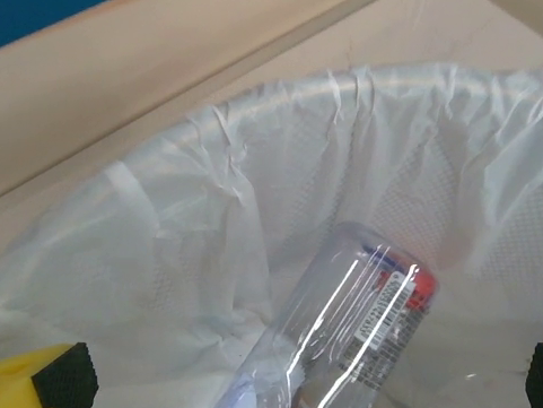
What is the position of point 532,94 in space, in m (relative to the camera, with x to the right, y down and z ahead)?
(0.085, -0.036, 0.138)

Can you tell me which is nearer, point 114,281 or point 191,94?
point 114,281

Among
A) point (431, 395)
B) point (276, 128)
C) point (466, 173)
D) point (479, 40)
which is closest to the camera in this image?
point (276, 128)

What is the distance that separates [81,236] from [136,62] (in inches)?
14.53

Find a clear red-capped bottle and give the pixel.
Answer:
(334,343)

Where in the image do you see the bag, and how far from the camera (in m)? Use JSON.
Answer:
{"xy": [165, 269], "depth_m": 0.144}

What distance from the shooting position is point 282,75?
0.513 metres

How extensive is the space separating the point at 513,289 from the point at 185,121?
0.577 feet

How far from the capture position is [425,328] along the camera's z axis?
234 mm

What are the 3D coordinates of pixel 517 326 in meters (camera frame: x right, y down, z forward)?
(0.126, 0.062, 0.218)

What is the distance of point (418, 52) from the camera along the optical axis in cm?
53.7

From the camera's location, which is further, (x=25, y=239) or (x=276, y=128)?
(x=276, y=128)

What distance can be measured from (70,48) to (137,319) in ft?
1.057

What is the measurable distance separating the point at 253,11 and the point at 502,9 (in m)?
0.381

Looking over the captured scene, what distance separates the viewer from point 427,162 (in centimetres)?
16.3

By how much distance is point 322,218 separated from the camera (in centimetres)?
18.5

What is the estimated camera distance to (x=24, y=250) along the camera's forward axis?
0.358 ft

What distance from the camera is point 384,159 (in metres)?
0.161

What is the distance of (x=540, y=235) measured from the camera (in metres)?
0.176
